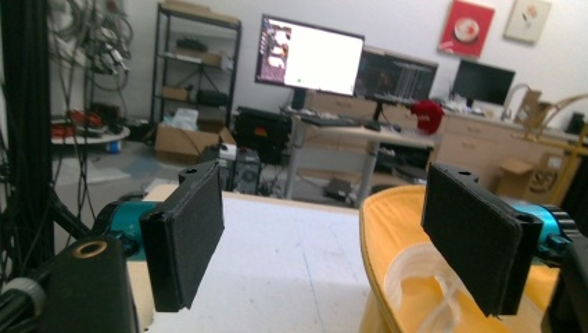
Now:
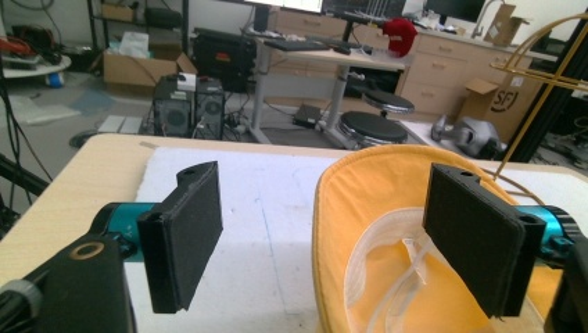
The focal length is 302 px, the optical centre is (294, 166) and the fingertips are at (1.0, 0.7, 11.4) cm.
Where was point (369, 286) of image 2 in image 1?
[405, 317]
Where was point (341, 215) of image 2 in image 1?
[380, 236]
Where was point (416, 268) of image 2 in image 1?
[449, 303]
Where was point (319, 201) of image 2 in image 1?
[364, 220]
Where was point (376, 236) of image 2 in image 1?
[410, 264]
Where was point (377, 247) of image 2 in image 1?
[412, 278]
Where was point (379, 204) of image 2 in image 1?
[411, 234]
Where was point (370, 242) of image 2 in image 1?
[405, 267]
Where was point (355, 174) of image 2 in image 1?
[391, 206]
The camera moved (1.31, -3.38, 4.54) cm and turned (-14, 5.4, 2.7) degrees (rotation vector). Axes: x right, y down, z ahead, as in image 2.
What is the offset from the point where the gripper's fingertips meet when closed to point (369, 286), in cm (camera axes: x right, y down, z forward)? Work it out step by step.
In image 1: (405, 317)
Lens distortion: small
Without the rotation = (405, 317) rotated by (14, -5.4, -2.7) degrees = (371, 226)
Shift in y = 226 - 286 = -60 px
Pixels from centre = 226 - 166 = 60 px
Depth = (focal length × move down - pixels from centre × move ahead) / shift = (302 × (-3.38) - 60 × 4.54) / (-60) = (-1020.76 - 272.4) / (-60) = -1293.16 / (-60) = 21.6 cm
Right of the camera = (x - centre x) × depth / focal length = (369 - 294) × 21.6 / 302 = 5.4 cm
Down from the camera = (y - centre y) × depth / focal length = (286 - 166) × 21.6 / 302 = 8.6 cm
Offset = (right, down, depth) - fingertips = (5.4, 8.6, 21.6) - (1.0, 0.7, 11.4) = (4.4, 7.9, 10.2) cm
Between the fingers? no
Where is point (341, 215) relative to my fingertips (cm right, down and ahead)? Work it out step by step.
In image 1: (380, 236)
Lens distortion: small
Without the rotation = (380, 236) rotated by (14, -5.4, -2.7) degrees = (350, 157)
Shift in y = 157 - 215 = -58 px
Pixels from centre = 157 - 166 = -9 px
Depth = (focal length × move down - pixels from centre × move ahead) / shift = (302 × (-3.38) - (-9) × 4.54) / (-58) = (-1020.76 - (-40.86)) / (-58) = -979.9 / (-58) = 16.9 cm
Right of the camera = (x - centre x) × depth / focal length = (341 - 294) × 16.9 / 302 = 2.6 cm
Down from the camera = (y - centre y) × depth / focal length = (215 - 166) × 16.9 / 302 = 2.7 cm
Offset = (right, down, depth) - fingertips = (2.6, 2.7, 16.9) - (1.0, 0.7, 11.4) = (1.6, 2.0, 5.5) cm
Between the fingers? no
